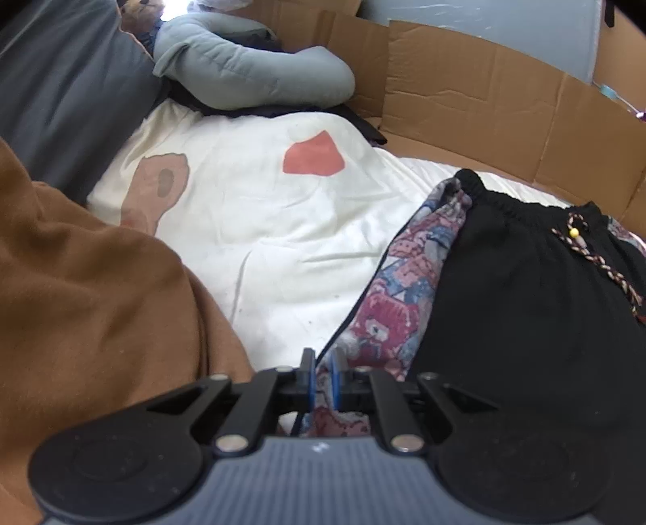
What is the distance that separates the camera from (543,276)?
0.710 ft

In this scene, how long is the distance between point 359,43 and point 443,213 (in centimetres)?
33.4

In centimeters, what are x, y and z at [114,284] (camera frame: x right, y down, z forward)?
(-10.5, 0.4, 12.4)

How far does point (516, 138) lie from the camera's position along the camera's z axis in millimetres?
366

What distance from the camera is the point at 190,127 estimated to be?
299mm

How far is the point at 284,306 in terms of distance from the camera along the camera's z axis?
0.222 meters

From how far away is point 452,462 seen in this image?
0.048 meters

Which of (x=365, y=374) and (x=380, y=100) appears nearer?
(x=365, y=374)

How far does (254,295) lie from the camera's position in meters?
0.222

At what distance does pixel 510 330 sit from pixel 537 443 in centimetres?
17.3

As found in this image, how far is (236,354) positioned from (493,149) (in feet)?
1.538

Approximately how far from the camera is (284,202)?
0.259 meters

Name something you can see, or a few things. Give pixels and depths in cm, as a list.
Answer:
- brown blanket [81,291]: 10.2 cm
- grey pillow [250,77]: 26.8 cm
- cream sheet [259,226]: 24.9 cm

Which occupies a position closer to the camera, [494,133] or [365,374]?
[365,374]

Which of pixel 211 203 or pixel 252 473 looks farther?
pixel 211 203

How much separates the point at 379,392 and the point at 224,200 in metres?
0.226

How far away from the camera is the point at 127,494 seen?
1.35 inches

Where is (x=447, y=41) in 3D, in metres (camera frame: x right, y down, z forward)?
(0.175, -0.330, 0.296)
